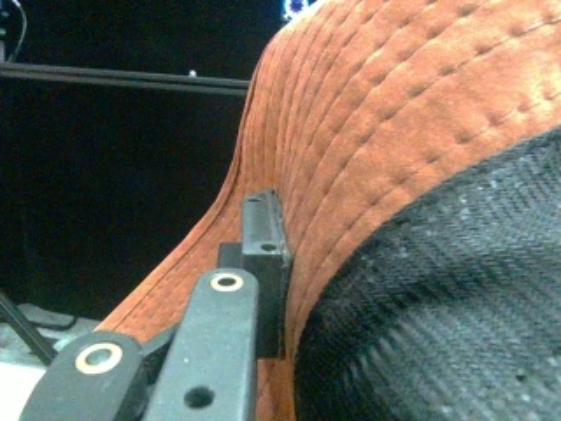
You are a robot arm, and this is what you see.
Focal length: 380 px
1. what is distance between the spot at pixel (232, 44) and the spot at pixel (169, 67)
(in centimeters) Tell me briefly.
~20.9 centimetres
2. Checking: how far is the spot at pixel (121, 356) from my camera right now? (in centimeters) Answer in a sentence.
It's 6.2 centimetres away.
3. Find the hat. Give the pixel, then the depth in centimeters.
(418, 113), 7.0 centimetres
